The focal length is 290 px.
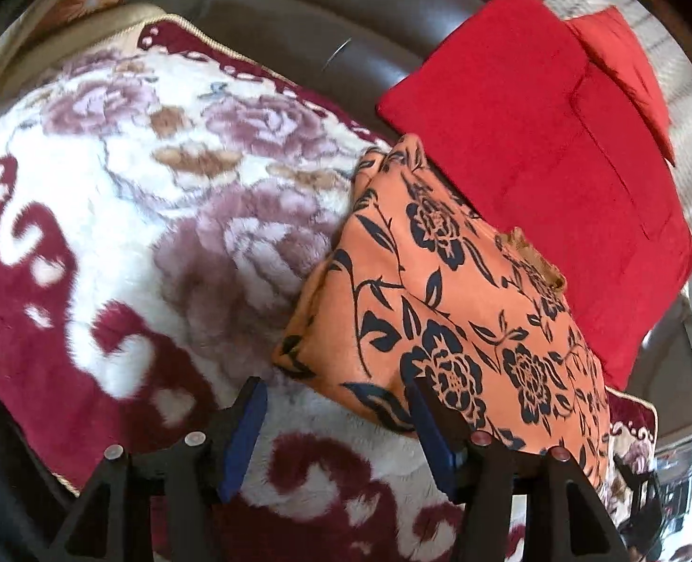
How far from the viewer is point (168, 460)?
0.055m

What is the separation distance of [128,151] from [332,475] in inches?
9.69

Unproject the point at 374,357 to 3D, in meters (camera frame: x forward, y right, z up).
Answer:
(0.121, 0.013, -0.033)

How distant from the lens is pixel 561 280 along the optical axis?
1.011ft

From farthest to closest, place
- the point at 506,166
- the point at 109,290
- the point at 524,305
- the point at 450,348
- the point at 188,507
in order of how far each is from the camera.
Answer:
the point at 506,166 > the point at 524,305 > the point at 450,348 > the point at 109,290 > the point at 188,507

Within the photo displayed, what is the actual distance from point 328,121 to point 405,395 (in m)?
0.304

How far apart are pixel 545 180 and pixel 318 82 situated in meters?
0.398

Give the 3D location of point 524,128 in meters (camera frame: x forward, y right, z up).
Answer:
(0.365, 0.295, 0.259)

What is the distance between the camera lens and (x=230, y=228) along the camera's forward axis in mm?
162

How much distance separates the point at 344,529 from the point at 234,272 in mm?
148

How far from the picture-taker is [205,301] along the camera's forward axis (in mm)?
132

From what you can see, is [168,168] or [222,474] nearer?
[222,474]

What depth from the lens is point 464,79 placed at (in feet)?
1.127

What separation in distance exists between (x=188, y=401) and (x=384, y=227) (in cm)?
13.9

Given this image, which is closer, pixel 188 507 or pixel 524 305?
pixel 188 507

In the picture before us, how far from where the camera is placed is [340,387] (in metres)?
0.114

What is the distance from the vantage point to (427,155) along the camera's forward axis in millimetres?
390

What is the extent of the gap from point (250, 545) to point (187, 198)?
0.638 ft

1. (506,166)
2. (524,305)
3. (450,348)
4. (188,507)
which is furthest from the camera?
(506,166)

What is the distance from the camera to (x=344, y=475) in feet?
0.395

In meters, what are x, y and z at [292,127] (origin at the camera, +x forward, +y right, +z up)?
(0.256, -0.052, 0.153)

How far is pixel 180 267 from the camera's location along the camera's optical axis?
0.134 metres
